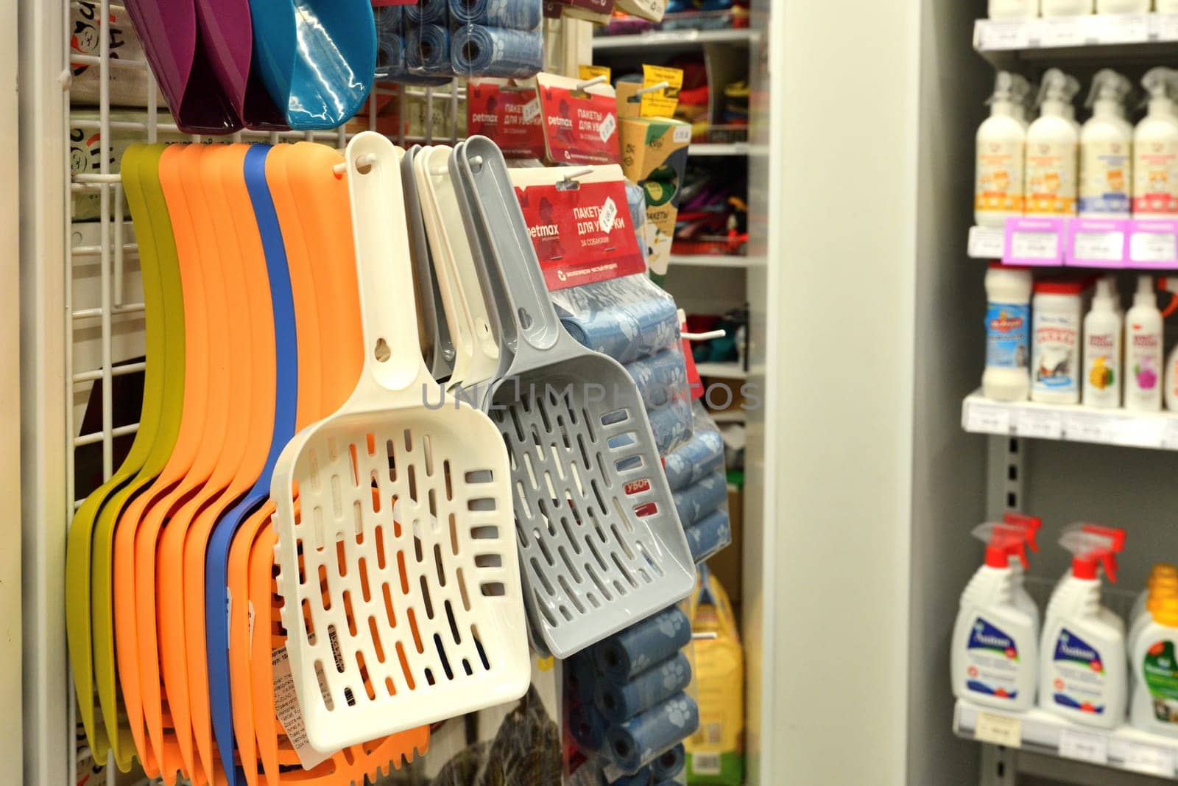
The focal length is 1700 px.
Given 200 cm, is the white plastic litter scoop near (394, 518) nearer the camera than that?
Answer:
Yes
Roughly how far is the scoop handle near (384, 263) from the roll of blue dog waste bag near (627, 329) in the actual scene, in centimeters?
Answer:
17.7 cm
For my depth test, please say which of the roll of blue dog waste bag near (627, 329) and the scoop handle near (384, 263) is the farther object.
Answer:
The roll of blue dog waste bag
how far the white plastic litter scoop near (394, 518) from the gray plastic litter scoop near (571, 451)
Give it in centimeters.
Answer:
12.0 cm
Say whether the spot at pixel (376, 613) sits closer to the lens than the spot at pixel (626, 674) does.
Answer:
Yes
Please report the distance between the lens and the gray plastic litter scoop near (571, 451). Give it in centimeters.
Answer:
88.8 cm
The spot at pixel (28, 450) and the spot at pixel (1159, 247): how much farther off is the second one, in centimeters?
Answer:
31.8 cm
